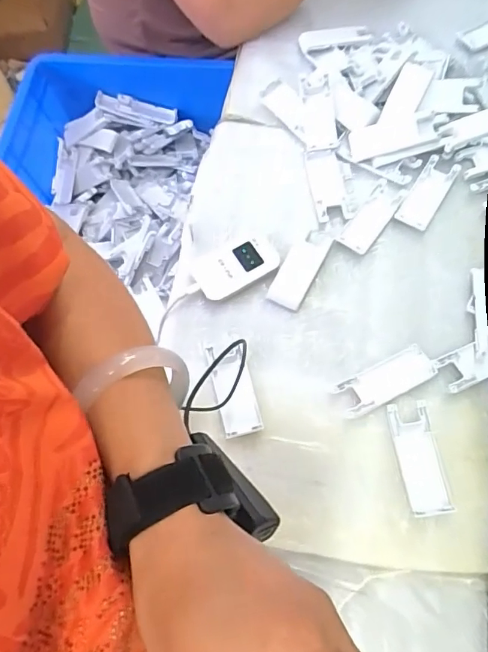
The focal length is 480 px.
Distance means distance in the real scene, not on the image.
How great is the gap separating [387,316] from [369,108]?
0.928ft

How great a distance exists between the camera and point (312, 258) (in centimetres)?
56.8

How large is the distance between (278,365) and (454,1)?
2.166 ft

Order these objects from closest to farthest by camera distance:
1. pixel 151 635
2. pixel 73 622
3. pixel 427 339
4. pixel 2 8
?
pixel 151 635
pixel 73 622
pixel 427 339
pixel 2 8

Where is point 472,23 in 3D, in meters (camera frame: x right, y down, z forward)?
(0.346, -0.459, 0.726)

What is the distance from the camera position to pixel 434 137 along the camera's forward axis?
0.603 meters

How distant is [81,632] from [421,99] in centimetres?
64.0

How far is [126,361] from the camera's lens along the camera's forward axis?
254 mm

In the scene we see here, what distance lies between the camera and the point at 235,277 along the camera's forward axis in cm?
55.1

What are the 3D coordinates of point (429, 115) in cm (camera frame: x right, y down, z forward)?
(23.3, -26.4, 60.2)

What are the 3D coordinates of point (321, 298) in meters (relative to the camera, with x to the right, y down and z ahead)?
(0.090, -0.032, 0.553)

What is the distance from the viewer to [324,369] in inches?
20.14

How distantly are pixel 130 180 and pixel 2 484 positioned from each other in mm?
788

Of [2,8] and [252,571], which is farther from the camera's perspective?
[2,8]

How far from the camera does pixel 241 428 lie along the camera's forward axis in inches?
18.81

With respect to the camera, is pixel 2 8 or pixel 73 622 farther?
pixel 2 8

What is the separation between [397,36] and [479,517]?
65.6 cm

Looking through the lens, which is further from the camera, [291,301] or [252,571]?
[291,301]

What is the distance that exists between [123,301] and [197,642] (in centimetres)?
18.4

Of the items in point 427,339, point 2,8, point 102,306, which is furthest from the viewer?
point 2,8

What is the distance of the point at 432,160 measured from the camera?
0.608 m

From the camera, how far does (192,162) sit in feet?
2.862

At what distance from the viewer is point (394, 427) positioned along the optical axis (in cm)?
47.5
